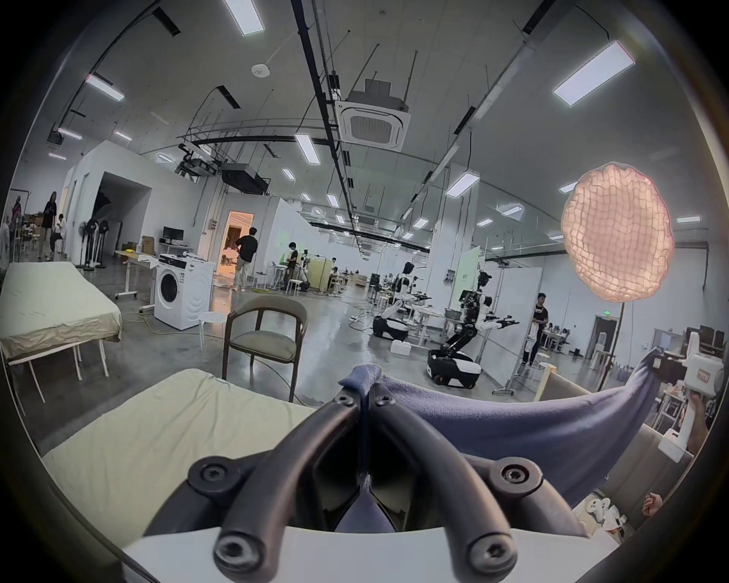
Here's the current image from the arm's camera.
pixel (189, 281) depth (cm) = 199
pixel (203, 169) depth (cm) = 501
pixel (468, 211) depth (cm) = 586
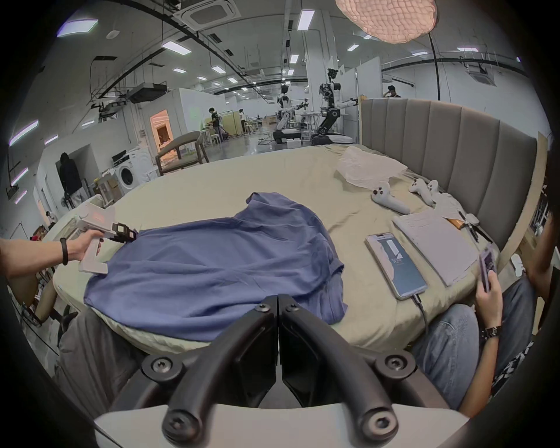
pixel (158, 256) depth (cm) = 34
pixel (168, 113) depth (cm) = 521
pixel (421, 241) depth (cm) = 28
